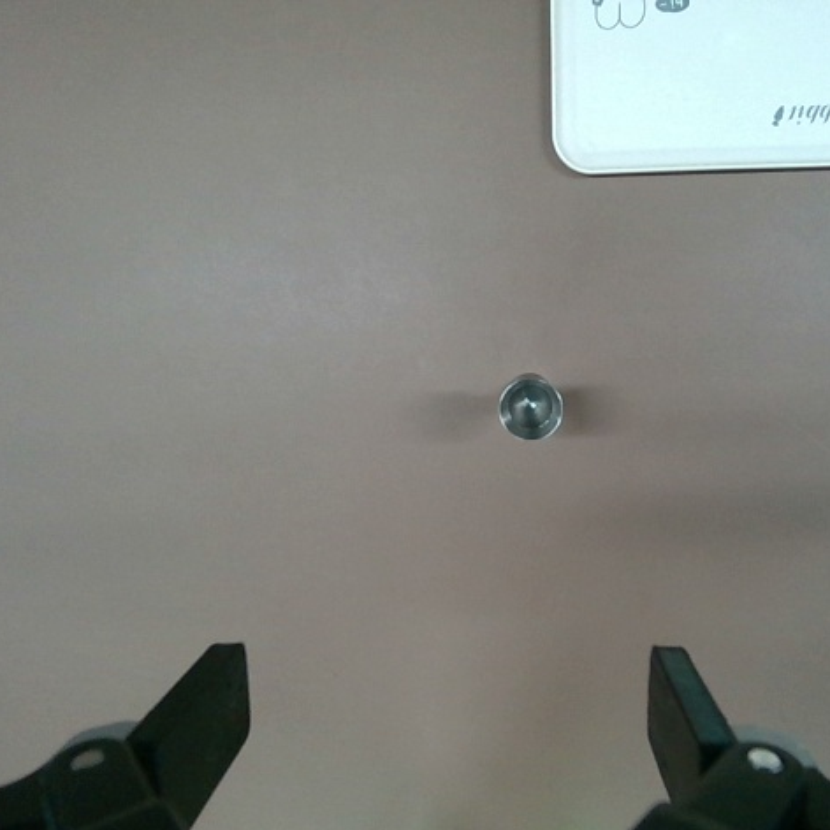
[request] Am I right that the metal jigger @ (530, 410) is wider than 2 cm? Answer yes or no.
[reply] Yes.
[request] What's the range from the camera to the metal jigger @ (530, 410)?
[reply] Looks like 51.6 cm.
